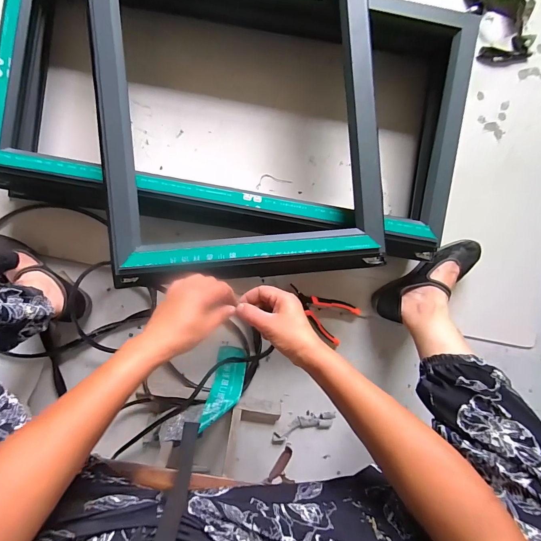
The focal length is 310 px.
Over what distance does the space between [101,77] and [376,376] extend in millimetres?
799

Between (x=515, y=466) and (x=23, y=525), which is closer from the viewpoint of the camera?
(x=23, y=525)

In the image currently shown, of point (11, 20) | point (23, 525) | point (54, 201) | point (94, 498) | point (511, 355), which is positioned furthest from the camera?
point (511, 355)

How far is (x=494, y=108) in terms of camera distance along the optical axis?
2.364 feet

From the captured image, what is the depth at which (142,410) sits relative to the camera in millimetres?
668

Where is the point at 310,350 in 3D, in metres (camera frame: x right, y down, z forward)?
(0.046, 0.095, 0.370)

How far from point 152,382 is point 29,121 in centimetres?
57.7

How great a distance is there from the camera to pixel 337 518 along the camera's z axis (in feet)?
1.152

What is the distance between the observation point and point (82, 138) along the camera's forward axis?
2.224 ft

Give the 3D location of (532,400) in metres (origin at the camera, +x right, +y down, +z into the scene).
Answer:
(0.632, 0.312, 0.778)

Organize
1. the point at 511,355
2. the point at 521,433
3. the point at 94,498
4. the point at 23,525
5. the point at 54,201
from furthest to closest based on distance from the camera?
the point at 511,355 > the point at 54,201 > the point at 521,433 > the point at 94,498 > the point at 23,525

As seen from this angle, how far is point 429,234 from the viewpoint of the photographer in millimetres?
578

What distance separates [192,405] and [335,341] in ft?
1.114

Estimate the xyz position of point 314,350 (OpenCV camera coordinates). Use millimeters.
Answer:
(51, 94, 370)

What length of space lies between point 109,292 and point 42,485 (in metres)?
0.469

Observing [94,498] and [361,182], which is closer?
[94,498]

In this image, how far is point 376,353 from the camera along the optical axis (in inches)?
29.55

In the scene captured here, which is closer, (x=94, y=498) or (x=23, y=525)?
(x=23, y=525)

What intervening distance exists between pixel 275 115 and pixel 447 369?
59.5 centimetres

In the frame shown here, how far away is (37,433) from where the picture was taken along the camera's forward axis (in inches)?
10.01

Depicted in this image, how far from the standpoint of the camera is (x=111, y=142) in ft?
1.474

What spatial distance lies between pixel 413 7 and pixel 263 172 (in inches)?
16.05

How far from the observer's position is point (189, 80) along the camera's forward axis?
2.168 ft
